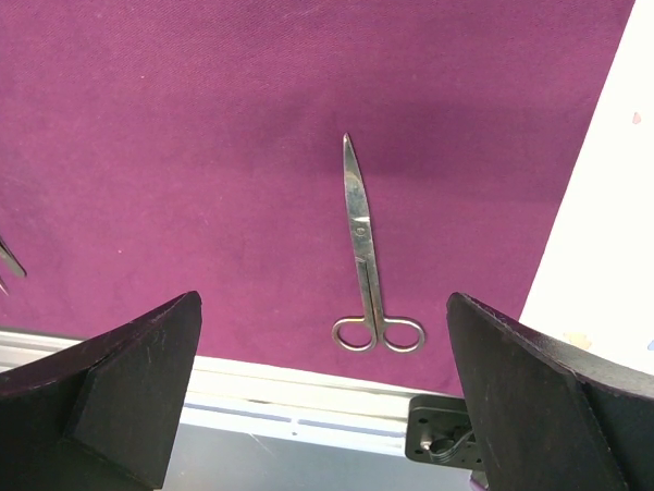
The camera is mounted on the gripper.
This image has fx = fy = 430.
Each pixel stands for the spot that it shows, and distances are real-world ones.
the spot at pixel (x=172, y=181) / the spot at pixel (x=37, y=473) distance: 16.2 centimetres
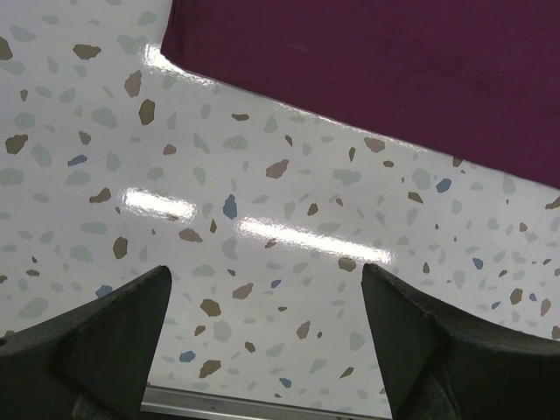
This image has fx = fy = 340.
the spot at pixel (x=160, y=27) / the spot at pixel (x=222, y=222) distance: 16.3 centimetres
